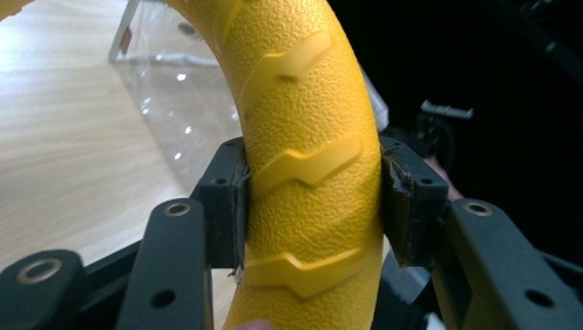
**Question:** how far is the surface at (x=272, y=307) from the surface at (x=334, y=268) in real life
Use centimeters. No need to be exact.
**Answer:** 2 cm

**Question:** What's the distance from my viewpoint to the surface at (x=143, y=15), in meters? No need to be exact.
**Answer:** 0.36 m

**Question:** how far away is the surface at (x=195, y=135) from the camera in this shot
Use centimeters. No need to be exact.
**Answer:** 38 cm

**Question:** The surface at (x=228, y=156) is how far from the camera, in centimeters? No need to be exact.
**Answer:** 9 cm

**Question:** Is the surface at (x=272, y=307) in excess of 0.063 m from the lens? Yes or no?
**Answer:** Yes

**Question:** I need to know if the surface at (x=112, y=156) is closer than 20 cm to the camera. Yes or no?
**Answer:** No

